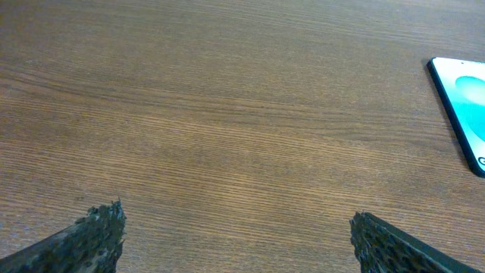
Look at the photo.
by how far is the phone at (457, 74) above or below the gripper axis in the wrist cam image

1.3 cm up

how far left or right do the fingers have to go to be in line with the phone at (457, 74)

25.0 cm right

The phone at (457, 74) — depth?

roughly 28.3 cm

